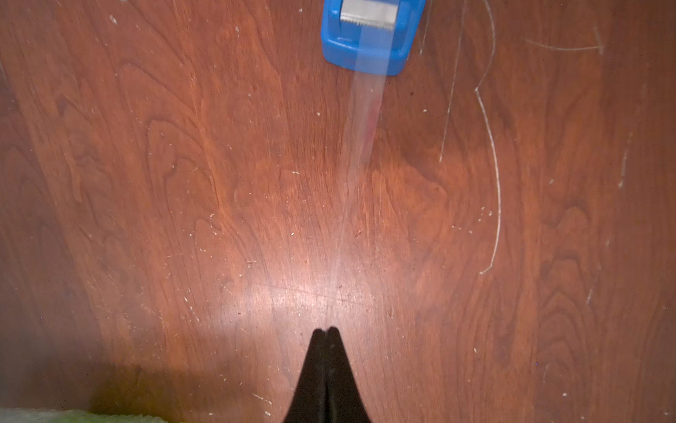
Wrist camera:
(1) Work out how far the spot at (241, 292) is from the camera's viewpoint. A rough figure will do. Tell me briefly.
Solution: Approximately 0.19 metres.
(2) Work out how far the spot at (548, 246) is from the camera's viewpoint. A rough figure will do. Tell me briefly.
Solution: 0.16 metres from the camera.
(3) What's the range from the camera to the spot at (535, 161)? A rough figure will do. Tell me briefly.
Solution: It's 0.15 metres away.
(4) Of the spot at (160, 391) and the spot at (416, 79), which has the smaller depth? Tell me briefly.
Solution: I'd say the spot at (416, 79).
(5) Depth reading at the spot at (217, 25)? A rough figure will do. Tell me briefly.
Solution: Looks like 0.15 metres.
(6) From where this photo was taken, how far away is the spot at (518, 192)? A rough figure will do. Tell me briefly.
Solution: Somewhere near 0.16 metres.
